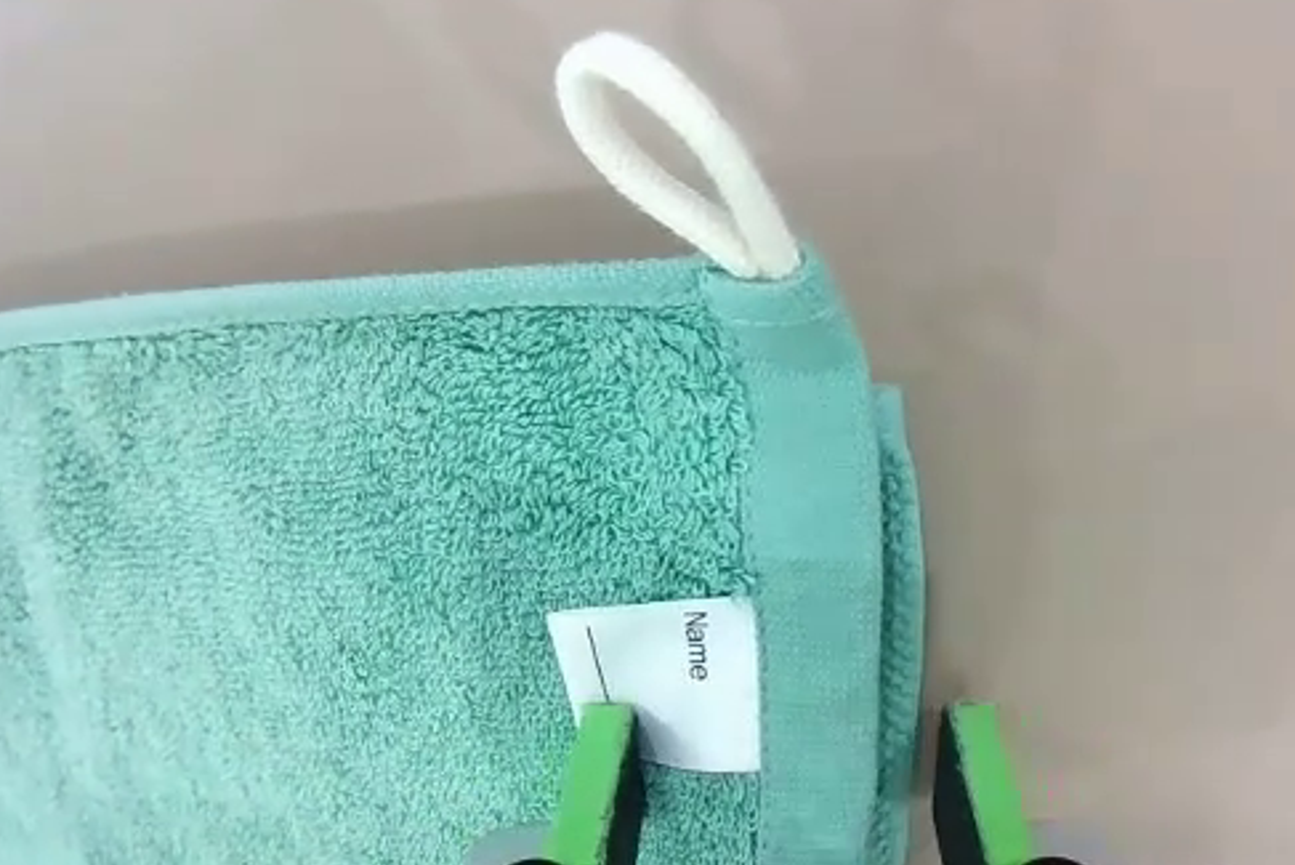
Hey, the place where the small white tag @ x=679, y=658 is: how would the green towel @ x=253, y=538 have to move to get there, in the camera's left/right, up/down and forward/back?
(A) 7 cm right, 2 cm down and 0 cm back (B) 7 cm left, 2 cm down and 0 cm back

A

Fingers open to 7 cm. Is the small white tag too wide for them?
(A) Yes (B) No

B

